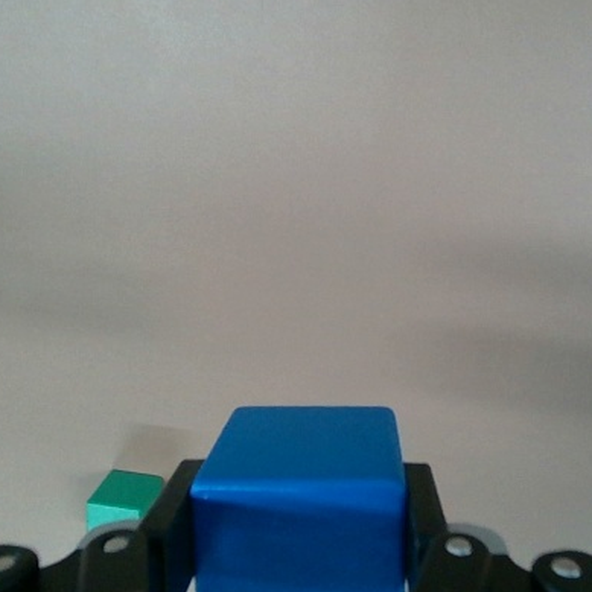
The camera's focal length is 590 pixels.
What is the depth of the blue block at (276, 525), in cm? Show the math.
Physical size ≈ 4.7 cm
Opposite edges: (194, 525), (405, 525)
Size in pixels = 405 - 194 = 211 px
Depth = focal length * physical size / size in pixels = 590 * 4.7 / 211 = 13.1 cm
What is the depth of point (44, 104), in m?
0.46
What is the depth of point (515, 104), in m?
0.43
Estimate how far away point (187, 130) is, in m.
0.45
